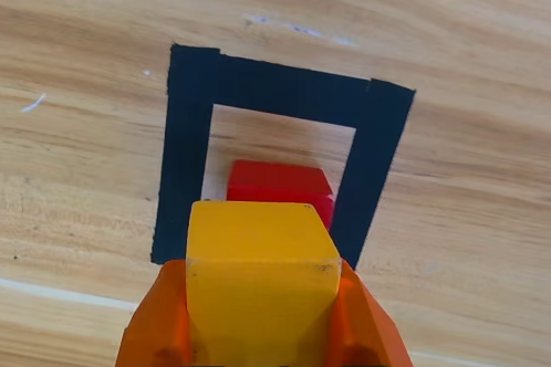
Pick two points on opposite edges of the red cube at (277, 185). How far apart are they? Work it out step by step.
Actual size ≈ 4.4 cm
Edges: (230, 171), (333, 202)
Size in pixels = sqrt((333 - 230)^2 + (202 - 171)^2) = 108 px
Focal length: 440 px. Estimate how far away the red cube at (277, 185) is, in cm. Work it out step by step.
Distance = focal length * actual size / size in pixels = 440 * 4.4 / 108 = 17.9 cm
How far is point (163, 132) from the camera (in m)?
0.19
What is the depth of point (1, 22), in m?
0.18
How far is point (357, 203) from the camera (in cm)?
20.1
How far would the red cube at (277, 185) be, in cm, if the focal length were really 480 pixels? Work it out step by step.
Distance = focal length * actual size / size in pixels = 480 * 4.4 / 108 = 19.6 cm
